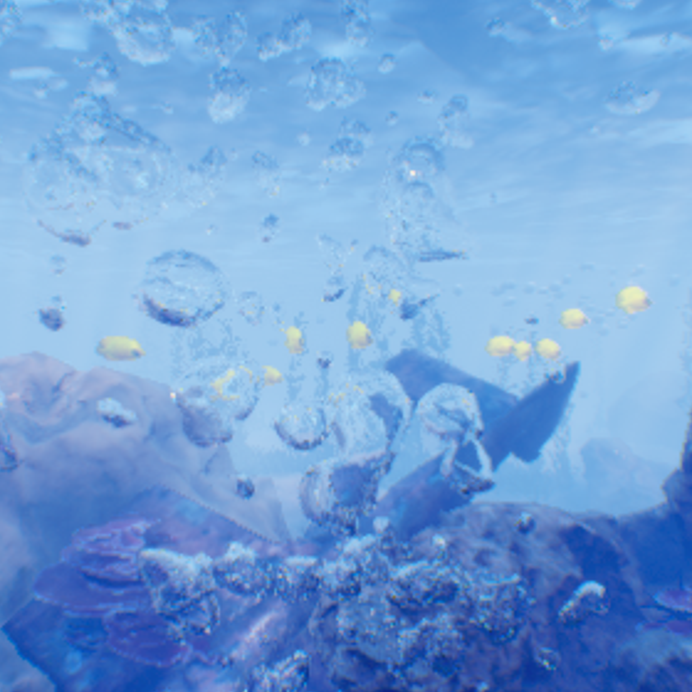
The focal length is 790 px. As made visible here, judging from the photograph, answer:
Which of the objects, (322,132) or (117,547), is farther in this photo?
(322,132)

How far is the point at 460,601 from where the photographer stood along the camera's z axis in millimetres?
7278

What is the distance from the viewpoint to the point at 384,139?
29.8m

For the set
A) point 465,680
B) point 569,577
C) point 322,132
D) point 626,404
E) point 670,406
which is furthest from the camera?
point 626,404

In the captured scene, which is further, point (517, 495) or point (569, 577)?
point (517, 495)

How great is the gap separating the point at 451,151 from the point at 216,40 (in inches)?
538

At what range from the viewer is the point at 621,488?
2376 centimetres

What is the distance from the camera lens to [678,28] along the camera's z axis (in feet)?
66.2

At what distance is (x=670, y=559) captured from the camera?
1042 cm

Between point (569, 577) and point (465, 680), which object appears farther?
point (569, 577)

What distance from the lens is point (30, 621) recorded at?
30.3ft

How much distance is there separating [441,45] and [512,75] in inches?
130

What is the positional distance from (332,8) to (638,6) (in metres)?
7.27

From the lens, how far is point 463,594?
7.30m

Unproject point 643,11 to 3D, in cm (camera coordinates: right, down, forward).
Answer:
(711, -811, 1913)

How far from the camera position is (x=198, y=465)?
42.2ft

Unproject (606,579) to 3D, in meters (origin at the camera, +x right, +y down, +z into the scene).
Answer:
(2.96, 2.65, 9.39)

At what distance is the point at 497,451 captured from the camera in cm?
1208

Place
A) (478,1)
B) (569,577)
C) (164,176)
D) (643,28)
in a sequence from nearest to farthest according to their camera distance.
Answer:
(569,577) → (478,1) → (643,28) → (164,176)

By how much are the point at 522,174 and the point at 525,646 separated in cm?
3052

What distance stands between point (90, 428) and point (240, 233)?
1606 inches

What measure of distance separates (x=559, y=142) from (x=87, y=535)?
26194 millimetres

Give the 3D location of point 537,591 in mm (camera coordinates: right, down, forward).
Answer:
(1934, 2494, 8337)
